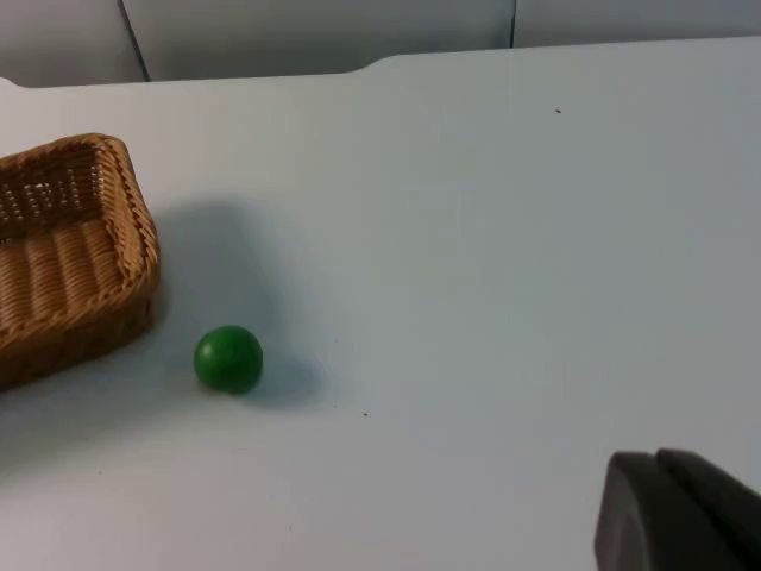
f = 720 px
- the ball at pixel <228, 358> measured width: 4.4 cm
